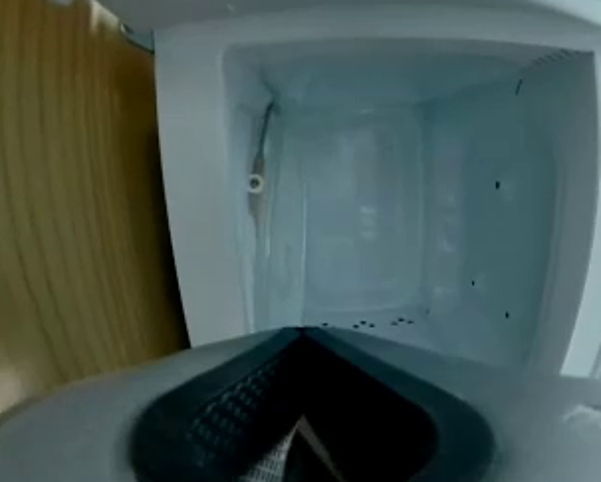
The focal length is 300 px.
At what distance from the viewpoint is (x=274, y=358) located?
0.096 meters

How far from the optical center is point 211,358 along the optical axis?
8.8 cm

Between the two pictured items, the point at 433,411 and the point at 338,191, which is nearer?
the point at 433,411

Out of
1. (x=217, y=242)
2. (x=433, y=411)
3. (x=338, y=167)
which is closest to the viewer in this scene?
(x=433, y=411)

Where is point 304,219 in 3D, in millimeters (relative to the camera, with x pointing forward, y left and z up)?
(381, -5, 28)

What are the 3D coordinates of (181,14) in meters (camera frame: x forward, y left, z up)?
(0.074, 0.039, 0.071)

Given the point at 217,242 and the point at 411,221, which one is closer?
the point at 217,242

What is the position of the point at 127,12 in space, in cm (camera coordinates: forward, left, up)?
(6.6, 5.3, 6.7)

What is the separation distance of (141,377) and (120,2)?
106 mm

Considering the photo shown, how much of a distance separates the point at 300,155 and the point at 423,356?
30.4 cm

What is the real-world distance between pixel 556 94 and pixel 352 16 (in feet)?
0.433

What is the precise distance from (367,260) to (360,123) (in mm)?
184

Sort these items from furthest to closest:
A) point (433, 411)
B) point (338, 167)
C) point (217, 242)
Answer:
point (338, 167), point (217, 242), point (433, 411)

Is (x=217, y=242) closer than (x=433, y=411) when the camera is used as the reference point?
No

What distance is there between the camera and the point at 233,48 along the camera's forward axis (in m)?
0.090

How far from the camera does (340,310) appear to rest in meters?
0.437

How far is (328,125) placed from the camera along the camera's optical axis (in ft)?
1.109

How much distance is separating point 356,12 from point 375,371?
11.3 cm

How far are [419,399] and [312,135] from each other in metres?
0.322

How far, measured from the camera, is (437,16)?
8.2 cm

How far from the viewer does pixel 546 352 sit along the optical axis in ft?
0.551

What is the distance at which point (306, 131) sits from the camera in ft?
1.116

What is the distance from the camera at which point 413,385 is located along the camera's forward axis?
0.073 m
